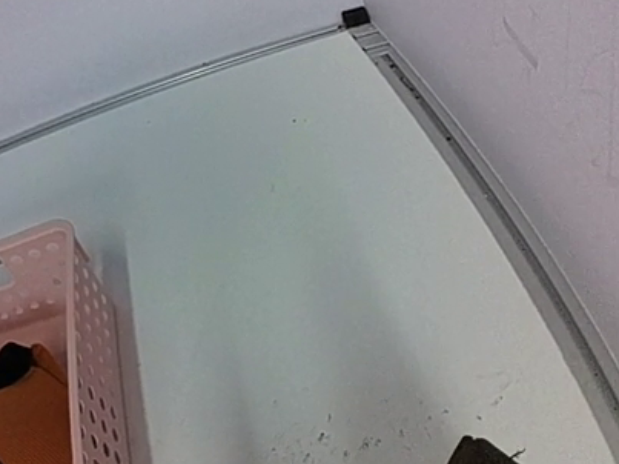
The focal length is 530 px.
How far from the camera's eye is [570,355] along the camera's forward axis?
0.974 feet

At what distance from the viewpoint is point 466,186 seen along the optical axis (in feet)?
1.293

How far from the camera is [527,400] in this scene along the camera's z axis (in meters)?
0.283

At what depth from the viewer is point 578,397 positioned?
0.910 feet

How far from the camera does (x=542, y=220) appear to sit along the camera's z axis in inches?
13.97

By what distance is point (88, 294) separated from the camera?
31.6cm

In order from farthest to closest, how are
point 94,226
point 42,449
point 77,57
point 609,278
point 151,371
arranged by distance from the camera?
point 77,57
point 94,226
point 151,371
point 609,278
point 42,449

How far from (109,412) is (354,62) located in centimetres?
39.4

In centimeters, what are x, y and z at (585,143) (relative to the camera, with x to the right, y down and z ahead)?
(16.8, -5.1, 28.7)

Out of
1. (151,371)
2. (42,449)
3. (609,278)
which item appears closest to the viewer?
(42,449)

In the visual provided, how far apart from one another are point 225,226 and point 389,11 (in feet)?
0.986

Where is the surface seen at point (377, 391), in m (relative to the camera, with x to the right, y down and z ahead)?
(0.042, 0.094, 0.303)

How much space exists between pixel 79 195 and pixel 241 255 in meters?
0.185

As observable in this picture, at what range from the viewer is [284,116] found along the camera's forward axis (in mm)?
474

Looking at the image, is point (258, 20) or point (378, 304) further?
point (258, 20)

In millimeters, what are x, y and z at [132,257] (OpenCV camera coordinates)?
(-137, 20, 396)

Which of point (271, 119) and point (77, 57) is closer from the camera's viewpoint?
point (271, 119)

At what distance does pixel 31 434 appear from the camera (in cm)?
24.1

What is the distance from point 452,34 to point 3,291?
0.404 meters

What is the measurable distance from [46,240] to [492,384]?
0.293 meters

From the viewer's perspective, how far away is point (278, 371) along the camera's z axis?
320 millimetres

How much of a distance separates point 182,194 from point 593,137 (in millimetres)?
316

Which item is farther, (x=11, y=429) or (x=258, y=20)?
(x=258, y=20)
